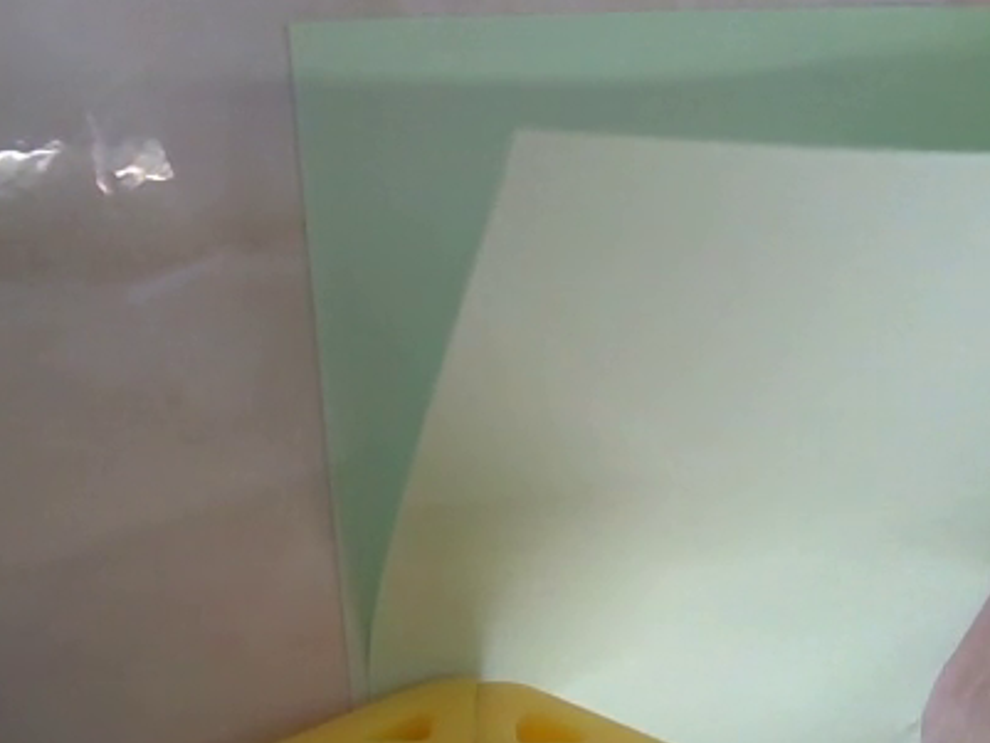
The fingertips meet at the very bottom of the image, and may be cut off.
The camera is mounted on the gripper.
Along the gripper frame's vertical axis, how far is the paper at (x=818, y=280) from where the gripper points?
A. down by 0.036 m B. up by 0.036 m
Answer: B
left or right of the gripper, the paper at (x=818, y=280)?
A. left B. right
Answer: B
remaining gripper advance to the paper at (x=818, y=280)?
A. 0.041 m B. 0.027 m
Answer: B
